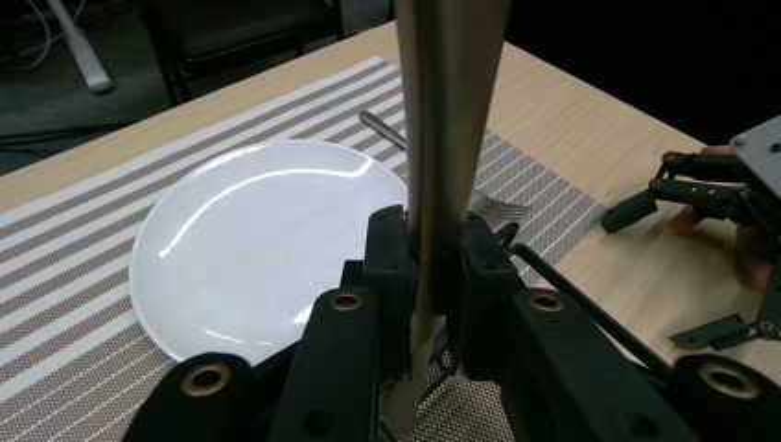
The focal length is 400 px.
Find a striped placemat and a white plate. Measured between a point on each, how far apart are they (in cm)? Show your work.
Striped placemat: pixel (85, 365), depth ~ 23.7 cm
White plate: pixel (253, 231), depth ~ 29.7 cm
Offset across the image ~ 11.3 cm
Depth offset = 29.7 - 23.7 = 6.0 cm
Distance = sqrt(offset across the image**2 + depth offset**2) = sqrt(11.3**2 + 6.0**2) = 12.8 cm
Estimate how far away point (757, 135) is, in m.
0.21
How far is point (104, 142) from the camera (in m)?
0.35
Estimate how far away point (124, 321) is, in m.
0.25
